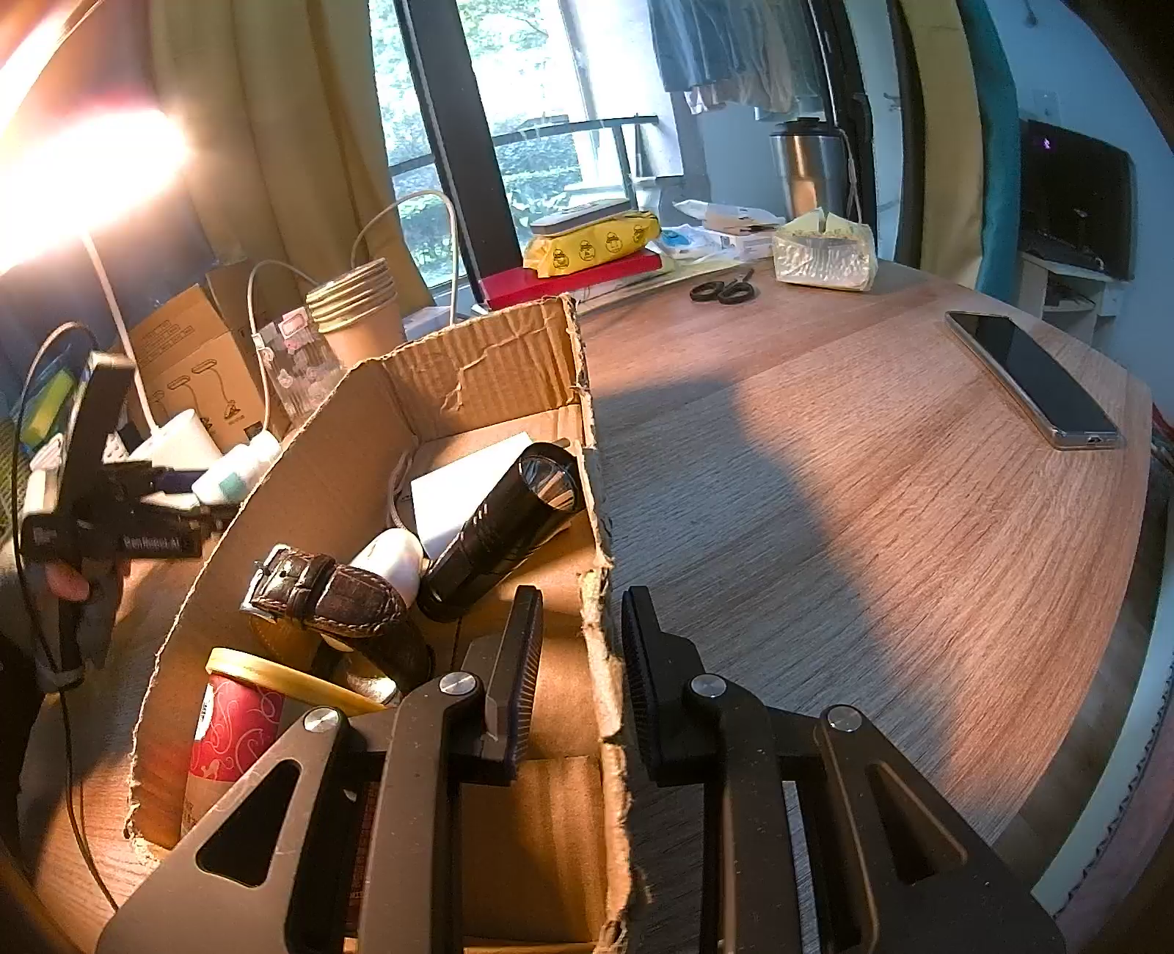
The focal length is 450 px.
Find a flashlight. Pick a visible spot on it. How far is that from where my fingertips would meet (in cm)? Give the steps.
Where the fingertips would meet: pixel (583, 605), depth ~ 12.9 cm
Flashlight: pixel (507, 529), depth ~ 11.8 cm
Ahead = object depth - fingertip depth = 11.8 - 12.9 = -1.1 cm
Right of the fingertips ~ -2.0 cm
Down from the fingertips ~ -2.4 cm
Straight-line distance = sqrt(ahead**2 + right**2 + down**2) = sqrt((-1.1)**2 + (-2.0)**2 + (-2.4)**2) = 3.3 cm
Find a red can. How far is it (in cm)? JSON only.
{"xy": [235, 727], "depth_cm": 6.7}
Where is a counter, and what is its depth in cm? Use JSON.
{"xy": [844, 514], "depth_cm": 15.9}
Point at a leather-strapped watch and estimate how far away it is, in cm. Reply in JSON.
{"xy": [331, 595], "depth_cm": 10.5}
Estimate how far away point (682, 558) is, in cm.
16.3
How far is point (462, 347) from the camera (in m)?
0.239
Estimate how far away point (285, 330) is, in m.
0.289
